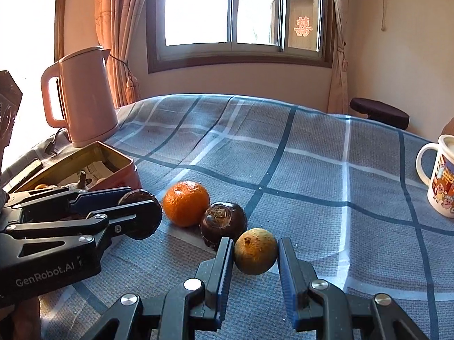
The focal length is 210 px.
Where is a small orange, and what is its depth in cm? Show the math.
Pixel: (186, 200)
Endpoints: (173, 223), (196, 182)
Size in pixels = √((196 − 173)² + (223 − 182)²) = 47 px
True size ≈ 4.5 cm
Depth = focal length × true size / size in pixels = 210 × 4.5 / 47 = 20.1 cm
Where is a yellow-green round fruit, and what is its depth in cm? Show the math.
Pixel: (255, 252)
Endpoints: (234, 251), (277, 251)
Size in pixels = 277 − 234 = 43 px
True size ≈ 2.3 cm
Depth = focal length × true size / size in pixels = 210 × 2.3 / 43 = 11.2 cm
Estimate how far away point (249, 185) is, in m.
0.26
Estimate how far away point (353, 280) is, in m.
0.15
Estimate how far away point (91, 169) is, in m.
0.28
